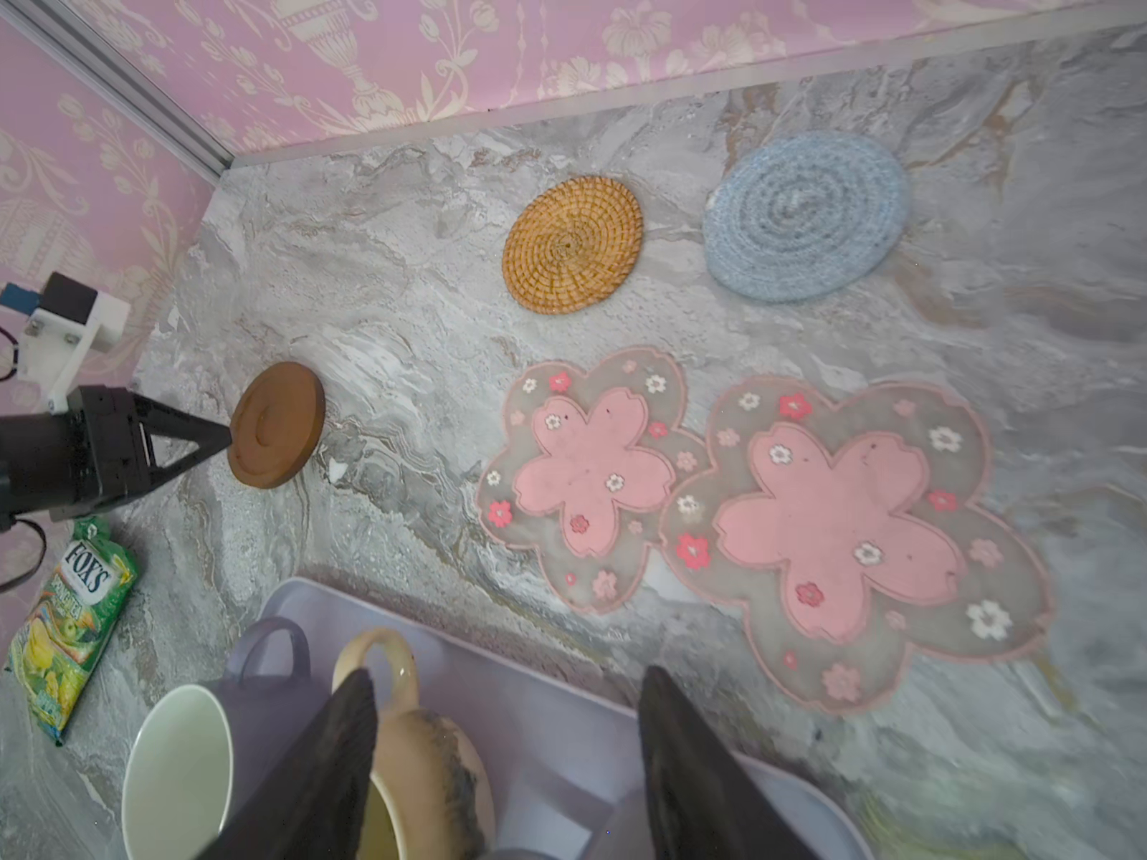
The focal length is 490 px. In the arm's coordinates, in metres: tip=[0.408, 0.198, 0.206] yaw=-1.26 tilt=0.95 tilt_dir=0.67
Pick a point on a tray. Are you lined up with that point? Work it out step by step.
Tray: pixel (553, 739)
Going straight down, the gripper lands at: (658, 655)
Offset right in the image ≈ -0.060 m
Offset up in the image ≈ -0.039 m
Image right, in the arm's axes = (cos(yaw), sin(yaw)) = (cos(-1.26), sin(-1.26)) = (0.306, -0.952)
Image up, in the arm's axes = (-sin(yaw), cos(yaw)) = (0.952, 0.306)
Move = offset right · image right + offset up · image up = -0.060 · (0.306, -0.952) + (-0.039) · (0.952, 0.306) = (-0.055, 0.045) m
Goal = tip + move = (0.408, 0.198) + (-0.055, 0.045) = (0.353, 0.243) m
Length of the move = √((-0.055)² + 0.045²) = 0.071 m
Lined up (within 0.02 m)? 0.071 ≥ 0.02, so no
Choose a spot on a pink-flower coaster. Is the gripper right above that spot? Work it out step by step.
Pink-flower coaster: pixel (582, 479)
Going straight down, the gripper lands at: (658, 655)
Offset right in the image ≈ -0.033 m
Offset up in the image ≈ 0.094 m
Image right, in the arm's axes = (cos(yaw), sin(yaw)) = (cos(-1.26), sin(-1.26)) = (0.306, -0.952)
Image up, in the arm's axes = (-sin(yaw), cos(yaw)) = (0.952, 0.306)
Move = offset right · image right + offset up · image up = -0.033 · (0.306, -0.952) + 0.094 · (0.952, 0.306) = (0.079, 0.060) m
Goal = tip + move = (0.408, 0.198) + (0.079, 0.060) = (0.487, 0.258) m
Length of the move = √(0.079² + 0.060²) = 0.099 m
Lined up (within 0.02 m)? 0.099 ≥ 0.02, so no
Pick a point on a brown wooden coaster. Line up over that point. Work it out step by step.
Brown wooden coaster: pixel (281, 410)
Going straight down, the gripper lands at: (658, 655)
Offset right in the image ≈ -0.304 m
Offset up in the image ≈ 0.187 m
Image right, in the arm's axes = (cos(yaw), sin(yaw)) = (cos(-1.26), sin(-1.26)) = (0.306, -0.952)
Image up, in the arm's axes = (-sin(yaw), cos(yaw)) = (0.952, 0.306)
Move = offset right · image right + offset up · image up = -0.304 · (0.306, -0.952) + 0.187 · (0.952, 0.306) = (0.085, 0.347) m
Goal = tip + move = (0.408, 0.198) + (0.085, 0.347) = (0.493, 0.545) m
Length of the move = √(0.085² + 0.347²) = 0.357 m
Already lined up (within 0.02 m)? 0.357 ≥ 0.02, so no
